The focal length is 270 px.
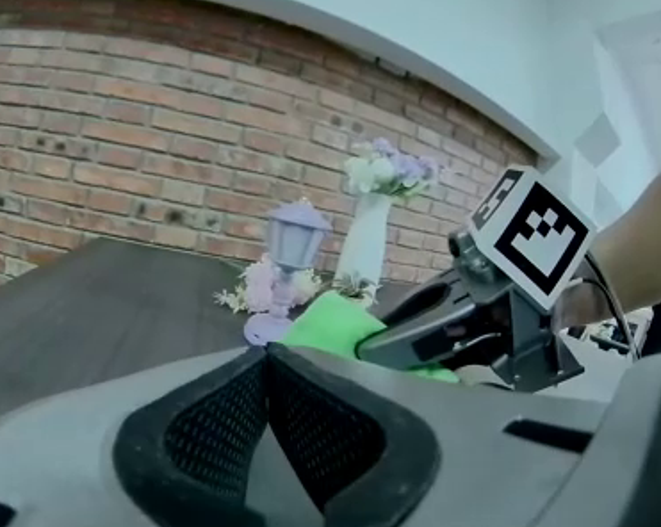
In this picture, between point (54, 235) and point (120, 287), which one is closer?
point (120, 287)

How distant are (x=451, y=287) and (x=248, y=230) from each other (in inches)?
21.85

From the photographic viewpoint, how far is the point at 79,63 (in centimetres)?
36.0

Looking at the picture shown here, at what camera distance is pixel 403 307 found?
0.259 metres

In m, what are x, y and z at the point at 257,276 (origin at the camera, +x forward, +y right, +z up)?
(0.408, -0.111, -0.023)

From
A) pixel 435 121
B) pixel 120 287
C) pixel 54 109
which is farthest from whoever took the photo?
pixel 435 121

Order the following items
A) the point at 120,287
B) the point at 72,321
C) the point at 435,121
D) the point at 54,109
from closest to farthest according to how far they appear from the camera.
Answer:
the point at 72,321 → the point at 120,287 → the point at 54,109 → the point at 435,121

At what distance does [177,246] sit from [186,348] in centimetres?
42.9

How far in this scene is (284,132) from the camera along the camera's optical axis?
0.651m

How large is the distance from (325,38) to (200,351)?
84.2cm

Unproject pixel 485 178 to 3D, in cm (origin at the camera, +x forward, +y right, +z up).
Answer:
(103.3, 63.5, 31.2)

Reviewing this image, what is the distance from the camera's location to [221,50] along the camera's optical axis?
519 mm

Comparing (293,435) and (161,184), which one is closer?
(293,435)

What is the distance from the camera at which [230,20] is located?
50.2 cm

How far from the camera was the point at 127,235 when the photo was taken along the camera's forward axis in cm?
54.3

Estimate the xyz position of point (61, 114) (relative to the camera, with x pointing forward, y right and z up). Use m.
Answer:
(0.381, -0.648, 0.352)

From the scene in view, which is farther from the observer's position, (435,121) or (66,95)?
(435,121)

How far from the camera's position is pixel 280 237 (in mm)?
308

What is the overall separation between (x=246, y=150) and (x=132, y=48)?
0.417m

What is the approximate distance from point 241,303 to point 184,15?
2.438 feet

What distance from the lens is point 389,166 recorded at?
509 mm

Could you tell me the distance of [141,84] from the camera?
456 millimetres

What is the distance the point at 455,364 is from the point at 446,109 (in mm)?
944
